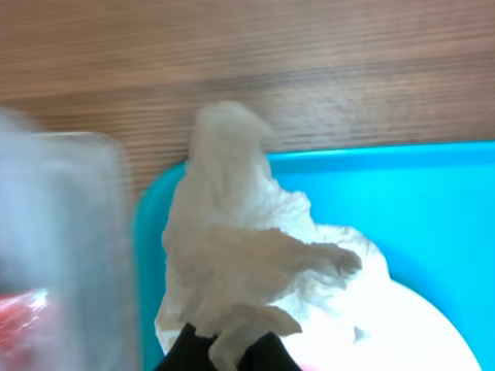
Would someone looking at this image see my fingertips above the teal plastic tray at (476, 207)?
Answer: no
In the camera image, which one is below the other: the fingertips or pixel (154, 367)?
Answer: pixel (154, 367)
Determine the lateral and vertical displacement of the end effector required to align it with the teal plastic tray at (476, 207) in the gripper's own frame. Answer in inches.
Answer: 5.6 inches to the right, 0.9 inches down
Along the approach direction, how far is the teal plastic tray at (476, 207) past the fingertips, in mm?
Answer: 97 millimeters
